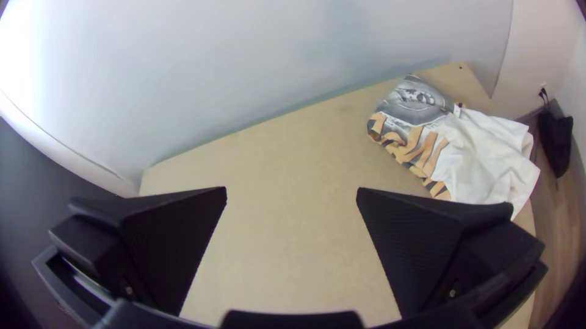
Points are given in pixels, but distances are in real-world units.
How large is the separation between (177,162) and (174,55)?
40.6 cm

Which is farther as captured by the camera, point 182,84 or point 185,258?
point 182,84

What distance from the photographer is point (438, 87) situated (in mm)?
344

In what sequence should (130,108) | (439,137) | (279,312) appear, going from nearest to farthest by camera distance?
(439,137) < (279,312) < (130,108)

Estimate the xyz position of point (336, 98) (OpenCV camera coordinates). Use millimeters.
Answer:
(95, -92, 456)

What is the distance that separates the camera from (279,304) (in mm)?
295

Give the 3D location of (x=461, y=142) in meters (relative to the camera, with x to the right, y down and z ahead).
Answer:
(0.234, 0.004, 0.224)

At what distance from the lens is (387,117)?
301 millimetres

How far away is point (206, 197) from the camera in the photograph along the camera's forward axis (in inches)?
3.16

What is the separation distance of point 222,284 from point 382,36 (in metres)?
0.64

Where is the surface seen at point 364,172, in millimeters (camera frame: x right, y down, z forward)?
(124, 57, 351)

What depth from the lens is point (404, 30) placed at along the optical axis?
1.173 ft

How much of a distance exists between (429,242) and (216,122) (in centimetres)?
60.1

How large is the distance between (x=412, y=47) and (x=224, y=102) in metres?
0.48

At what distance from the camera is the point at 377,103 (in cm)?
39.9

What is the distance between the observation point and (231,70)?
1.440 ft

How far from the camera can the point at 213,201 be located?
0.285 feet

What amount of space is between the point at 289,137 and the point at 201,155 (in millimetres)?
306

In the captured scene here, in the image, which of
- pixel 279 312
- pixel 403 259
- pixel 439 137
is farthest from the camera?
pixel 279 312

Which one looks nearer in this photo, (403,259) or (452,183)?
(403,259)

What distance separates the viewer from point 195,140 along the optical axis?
0.64 meters

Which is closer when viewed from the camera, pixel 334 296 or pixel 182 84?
pixel 334 296

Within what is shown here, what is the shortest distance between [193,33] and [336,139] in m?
0.36
